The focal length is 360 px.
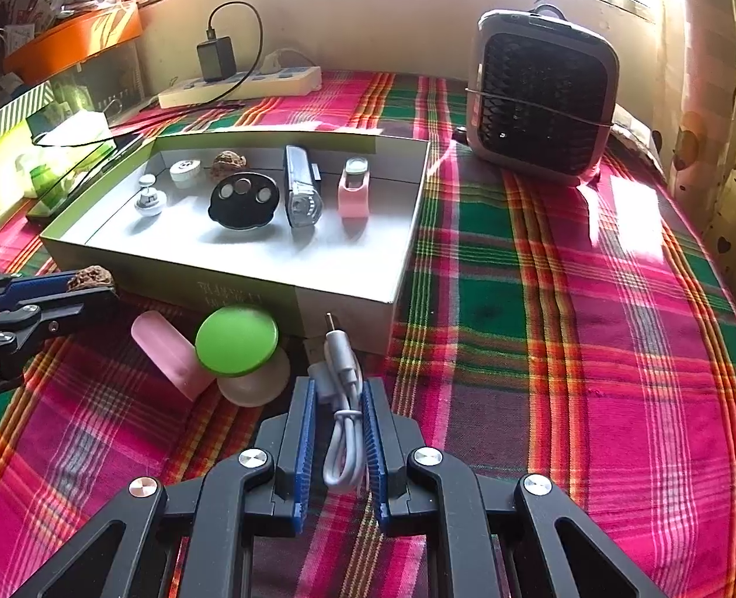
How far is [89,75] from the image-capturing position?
371 mm

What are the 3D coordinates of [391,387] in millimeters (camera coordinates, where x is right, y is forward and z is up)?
(10, 150, -38)

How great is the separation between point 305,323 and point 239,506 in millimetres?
98

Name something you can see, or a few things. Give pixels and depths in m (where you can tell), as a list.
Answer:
- plaid desk (571, 315): 0.174 m
- pink case (171, 353): 0.133 m
- coiled white cable (344, 414)
- green-lidded jar (238, 341): 0.128 m

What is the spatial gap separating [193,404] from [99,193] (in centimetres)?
20.2

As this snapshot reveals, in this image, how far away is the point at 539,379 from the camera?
0.494 ft

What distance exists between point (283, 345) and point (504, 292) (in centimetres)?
11.8

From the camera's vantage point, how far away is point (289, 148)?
9.13 inches

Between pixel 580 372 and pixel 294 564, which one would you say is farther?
pixel 580 372

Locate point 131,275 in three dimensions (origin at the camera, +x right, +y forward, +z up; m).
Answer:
(-0.127, 0.163, 0.013)

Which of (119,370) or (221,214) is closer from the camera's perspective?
(119,370)

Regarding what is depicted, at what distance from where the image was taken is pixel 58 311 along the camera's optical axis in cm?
11.2

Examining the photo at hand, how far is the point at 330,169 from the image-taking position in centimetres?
25.5

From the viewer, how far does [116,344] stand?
0.160 metres

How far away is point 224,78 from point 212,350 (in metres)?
0.486

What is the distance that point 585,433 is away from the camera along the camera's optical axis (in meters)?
0.131

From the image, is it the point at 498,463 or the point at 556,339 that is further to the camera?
the point at 556,339

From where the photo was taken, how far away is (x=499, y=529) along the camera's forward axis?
2.54 inches
